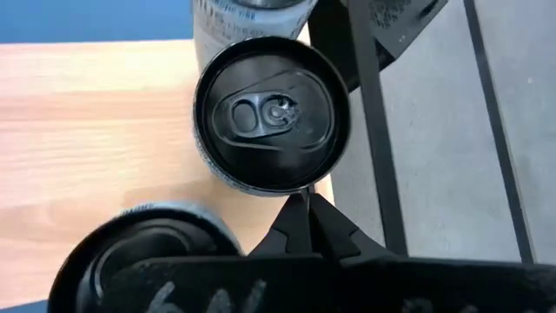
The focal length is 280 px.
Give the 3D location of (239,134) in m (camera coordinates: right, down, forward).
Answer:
(-0.016, -0.009, 0.106)

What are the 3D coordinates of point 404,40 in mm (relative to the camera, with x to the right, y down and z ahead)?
(299, -284, 675)

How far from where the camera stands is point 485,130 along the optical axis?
1.386m

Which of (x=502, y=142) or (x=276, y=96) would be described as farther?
(x=502, y=142)

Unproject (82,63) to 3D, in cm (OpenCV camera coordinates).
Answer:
(-15.9, -7.6, 22.3)

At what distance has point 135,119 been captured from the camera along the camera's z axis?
228 mm

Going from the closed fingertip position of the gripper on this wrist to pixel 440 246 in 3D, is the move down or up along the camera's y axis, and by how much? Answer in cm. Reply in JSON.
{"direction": "down", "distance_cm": 38.1}

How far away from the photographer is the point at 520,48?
1.500m

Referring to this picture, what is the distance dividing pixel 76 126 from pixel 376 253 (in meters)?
0.243

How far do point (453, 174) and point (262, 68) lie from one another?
1460 mm

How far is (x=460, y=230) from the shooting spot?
1293 millimetres

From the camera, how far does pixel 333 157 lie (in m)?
0.110

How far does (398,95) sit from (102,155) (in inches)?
51.38

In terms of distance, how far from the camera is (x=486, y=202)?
4.404 ft

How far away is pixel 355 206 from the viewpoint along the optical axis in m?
1.158

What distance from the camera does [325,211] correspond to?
0.087 meters

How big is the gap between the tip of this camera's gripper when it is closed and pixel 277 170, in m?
0.018

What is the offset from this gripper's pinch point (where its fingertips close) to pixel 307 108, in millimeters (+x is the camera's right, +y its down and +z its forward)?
(0, -39, 4)

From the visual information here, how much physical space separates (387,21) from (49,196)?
2.374 ft

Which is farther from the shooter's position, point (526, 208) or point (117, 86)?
point (526, 208)

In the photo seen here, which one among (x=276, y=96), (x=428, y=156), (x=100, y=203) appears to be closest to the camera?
(x=276, y=96)

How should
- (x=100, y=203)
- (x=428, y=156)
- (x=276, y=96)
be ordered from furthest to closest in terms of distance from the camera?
1. (x=428, y=156)
2. (x=100, y=203)
3. (x=276, y=96)

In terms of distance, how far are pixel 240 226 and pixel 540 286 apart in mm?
216

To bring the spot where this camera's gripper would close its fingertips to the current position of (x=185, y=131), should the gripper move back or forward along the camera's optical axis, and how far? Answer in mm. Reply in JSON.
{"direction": "forward", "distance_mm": 127}

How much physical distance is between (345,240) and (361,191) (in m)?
1.156

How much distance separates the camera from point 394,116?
4.186 ft

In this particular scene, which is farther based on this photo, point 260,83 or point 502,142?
point 502,142
